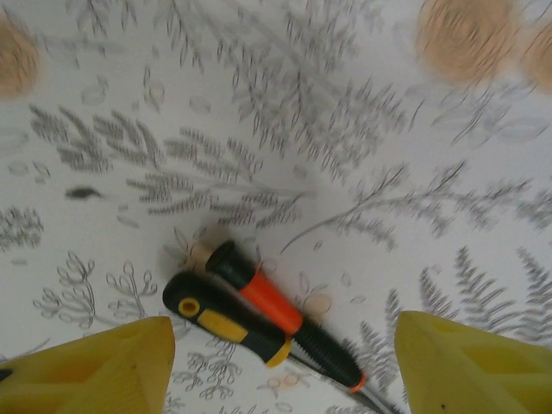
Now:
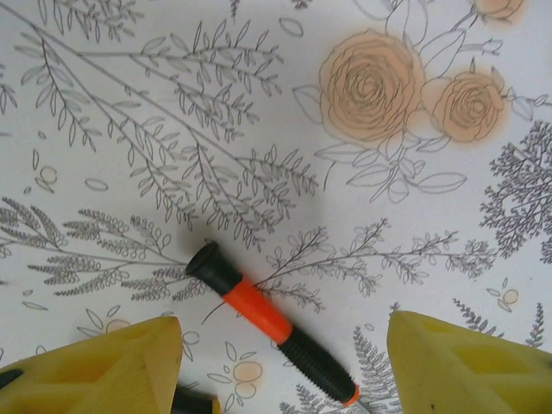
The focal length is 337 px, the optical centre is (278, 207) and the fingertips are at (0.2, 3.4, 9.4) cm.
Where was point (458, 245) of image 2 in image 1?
[530, 193]
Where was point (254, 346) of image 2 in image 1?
[325, 280]
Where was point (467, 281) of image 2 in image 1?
[533, 232]
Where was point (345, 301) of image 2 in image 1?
[417, 241]
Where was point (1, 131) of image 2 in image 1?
[119, 46]
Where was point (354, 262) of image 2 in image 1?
[429, 202]
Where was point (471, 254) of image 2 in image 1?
[541, 203]
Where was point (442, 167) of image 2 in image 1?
[524, 115]
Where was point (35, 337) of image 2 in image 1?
[125, 253]
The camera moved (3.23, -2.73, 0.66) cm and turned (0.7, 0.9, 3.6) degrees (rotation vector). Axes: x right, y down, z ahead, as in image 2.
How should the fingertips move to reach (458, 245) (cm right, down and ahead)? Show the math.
Same point in image 1: (530, 193)
Lens distortion: small
With the camera's turn undone = (530, 193) rotated by (-0.7, -0.9, -3.6) degrees = (520, 182)
Shift in y = 182 - 245 = -63 px
Pixels from centre = 182 - 207 = -25 px
Depth = (focal length * move down - pixels from centre * move ahead) / shift = (337 * (-2.73) - (-25) * 0.66) / (-63) = (-920.01 - (-16.5)) / (-63) = -903.51 / (-63) = 14.3 cm
Right of the camera = (x - centre x) * depth / focal length = (458 - 278) * 14.3 / 337 = 7.6 cm
Down from the camera = (y - centre y) * depth / focal length = (245 - 207) * 14.3 / 337 = 1.6 cm
From the fingertips = (right, down, depth) - fingertips = (7.6, 1.6, 14.3) - (0.2, 3.4, 9.4) = (7.4, -1.8, 4.9) cm
Between the fingers? no
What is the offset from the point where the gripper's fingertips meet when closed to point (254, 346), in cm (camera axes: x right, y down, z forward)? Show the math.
Same point in image 1: (325, 280)
Lens distortion: small
With the camera's turn undone = (325, 280) rotated by (-0.7, -0.9, -3.6) degrees = (324, 281)
Shift in x = 324 - 254 = 70 px
Pixels from centre = 324 - 278 = 46 px
Depth = (focal length * move right - pixels from centre * move ahead) / shift = (337 * 3.23 - 46 * 0.66) / 70 = (1088.51 - 30.36) / 70 = 1058.15 / 70 = 15.1 cm
Right of the camera = (x - centre x) * depth / focal length = (254 - 278) * 15.1 / 337 = -1.1 cm
Down from the camera = (y - centre y) * depth / focal length = (346 - 207) * 15.1 / 337 = 6.2 cm
From the fingertips = (right, down, depth) - fingertips = (-1.1, 6.2, 15.1) - (0.2, 3.4, 9.4) = (-1.3, 2.8, 5.7) cm
Between the fingers? no
